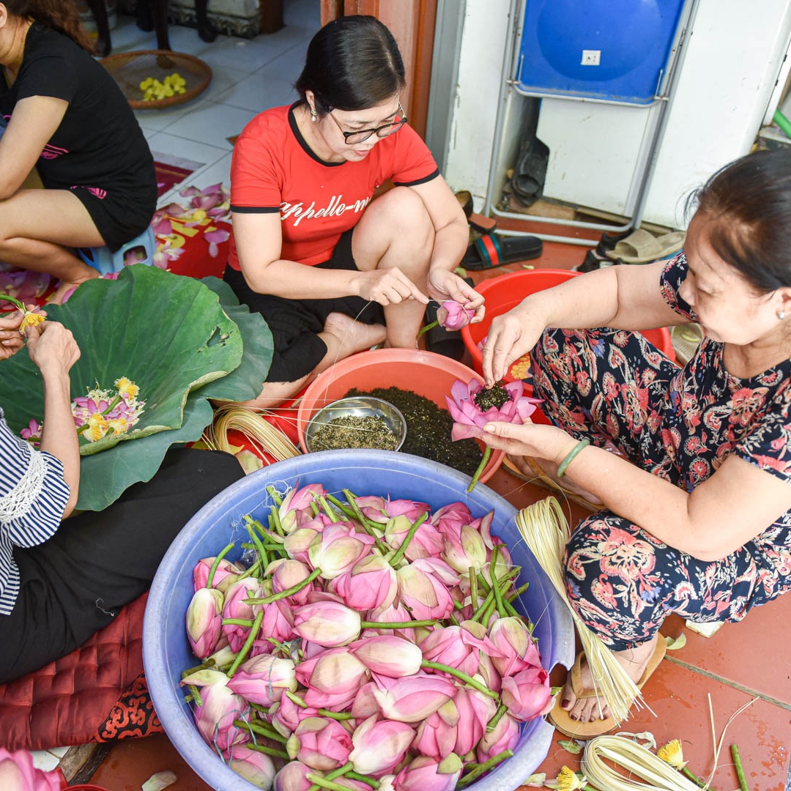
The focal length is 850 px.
* **the stainless steel bowl @ 358,411 overall length:** 18 cm.
* **approx. length of the woven bamboo tray @ 158,70:** 41 cm.
* **the flip flop sandal @ 588,693 depth:** 129 cm.
